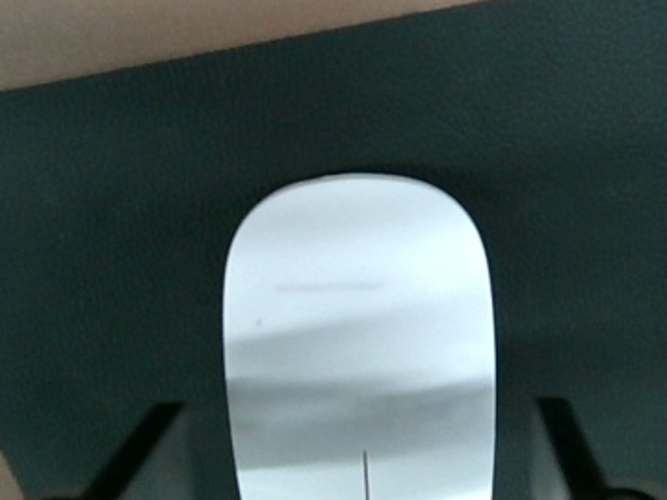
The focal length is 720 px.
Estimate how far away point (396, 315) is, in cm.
15.3
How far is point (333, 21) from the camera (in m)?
0.15
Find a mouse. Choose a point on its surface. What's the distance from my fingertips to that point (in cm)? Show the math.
Where the fingertips would meet: pixel (363, 425), depth ≈ 16.4 cm
Mouse: pixel (355, 289), depth ≈ 15.1 cm
Forward = object depth - fingertip depth = 15.1 - 16.4 = -1.3 cm
Right of the fingertips ≈ -0.1 cm
Down from the fingertips ≈ -3.4 cm
Distance = √(forward² + right² + down²) = √((-1.3)² + (-0.1)² + (-3.4)²) = 3.6 cm
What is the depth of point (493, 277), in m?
0.17
